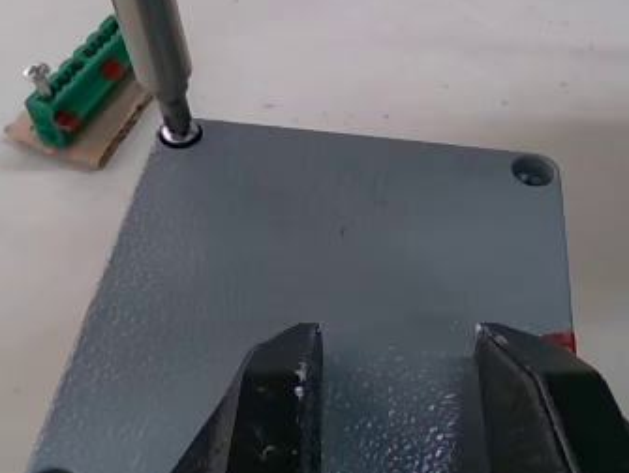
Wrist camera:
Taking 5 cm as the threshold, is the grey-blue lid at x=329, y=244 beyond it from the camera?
yes
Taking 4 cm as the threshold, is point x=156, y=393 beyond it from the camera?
yes
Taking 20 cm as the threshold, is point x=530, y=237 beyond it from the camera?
no
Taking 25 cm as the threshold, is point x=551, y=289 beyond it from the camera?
no
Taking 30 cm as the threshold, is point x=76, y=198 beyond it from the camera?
no
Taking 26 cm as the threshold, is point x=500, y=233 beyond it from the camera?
no
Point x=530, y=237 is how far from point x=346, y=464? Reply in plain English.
They're about 4.9 cm apart.
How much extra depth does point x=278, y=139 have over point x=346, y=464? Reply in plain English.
Just about 3.6 cm.
